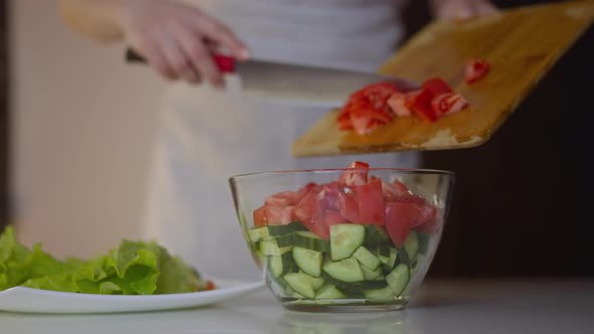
depth reading for the bowl rim: 1.05 m
the knife observed depth: 1.48 m
viewer distance to the glass bowl: 1.03 m
Distance (the glass bowl at (x=342, y=233), the spot at pixel (x=150, y=26)): 0.67 m
further back: the spot at pixel (x=150, y=26) or the spot at pixel (x=106, y=267): The spot at pixel (x=150, y=26)
sensor-to-spot at pixel (x=314, y=206) distance: 1.03 m
the spot at pixel (x=342, y=141) distance to camera: 1.37 m
